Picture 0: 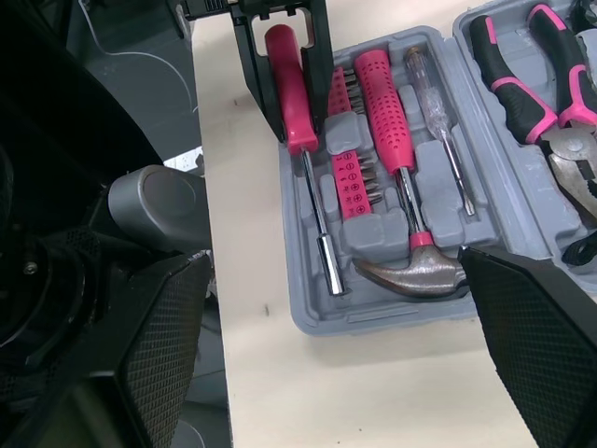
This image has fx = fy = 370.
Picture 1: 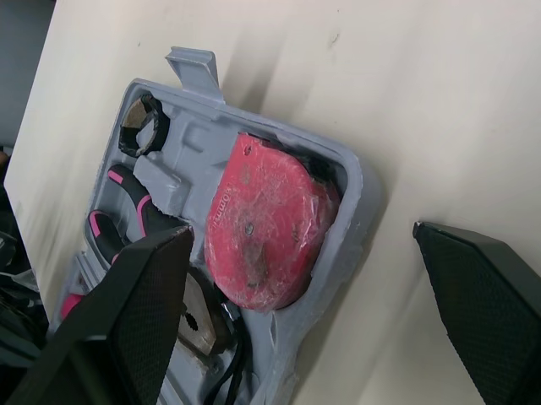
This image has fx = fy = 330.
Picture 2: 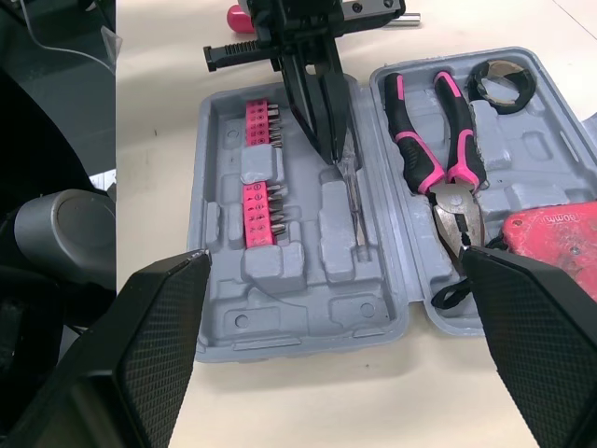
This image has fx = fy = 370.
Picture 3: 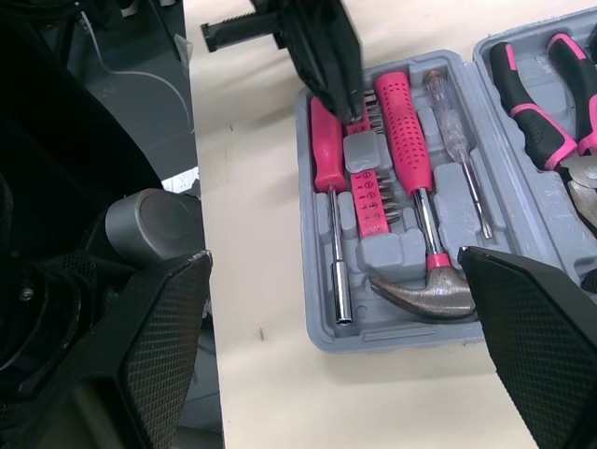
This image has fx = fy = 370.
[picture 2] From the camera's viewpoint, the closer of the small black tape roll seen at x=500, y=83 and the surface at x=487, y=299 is the surface at x=487, y=299.
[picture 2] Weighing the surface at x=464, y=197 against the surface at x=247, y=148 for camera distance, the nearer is the surface at x=464, y=197.
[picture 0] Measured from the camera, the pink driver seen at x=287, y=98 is 8.2 inches away.
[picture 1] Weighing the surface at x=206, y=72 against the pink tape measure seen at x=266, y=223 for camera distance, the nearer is the pink tape measure seen at x=266, y=223.
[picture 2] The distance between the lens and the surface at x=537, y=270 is 2.8 inches.
